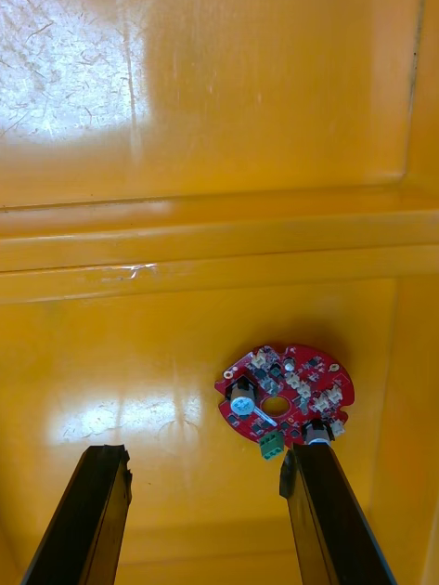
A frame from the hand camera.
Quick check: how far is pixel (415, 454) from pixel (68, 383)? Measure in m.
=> ~0.233 m
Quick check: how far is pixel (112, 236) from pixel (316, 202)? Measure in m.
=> ~0.101 m
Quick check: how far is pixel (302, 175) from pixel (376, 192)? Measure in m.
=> ~0.042 m
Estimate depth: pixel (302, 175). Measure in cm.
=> ~20.8 cm
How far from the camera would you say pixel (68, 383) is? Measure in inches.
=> ~9.8 in
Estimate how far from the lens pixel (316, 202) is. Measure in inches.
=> ~7.2 in
